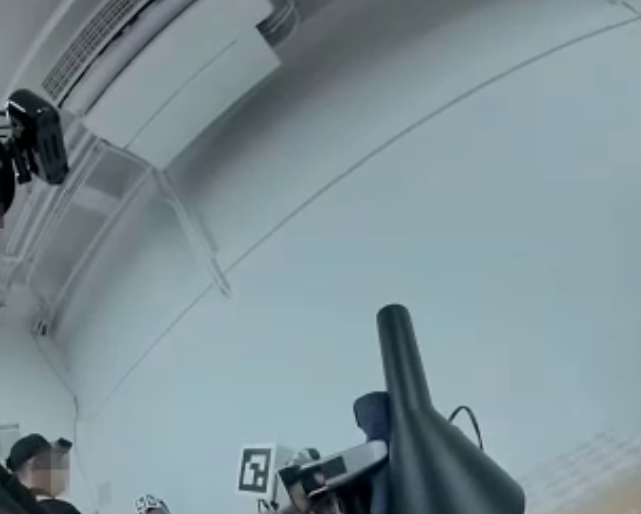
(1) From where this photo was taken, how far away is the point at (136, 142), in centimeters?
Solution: 162 cm
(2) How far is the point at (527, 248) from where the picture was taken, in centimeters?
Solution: 102 cm
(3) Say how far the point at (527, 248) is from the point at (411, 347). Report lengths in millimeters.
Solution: 932 mm
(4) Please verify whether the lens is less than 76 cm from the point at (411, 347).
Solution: yes
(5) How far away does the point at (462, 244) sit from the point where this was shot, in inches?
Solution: 45 in
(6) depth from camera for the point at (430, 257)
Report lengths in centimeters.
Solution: 117 cm
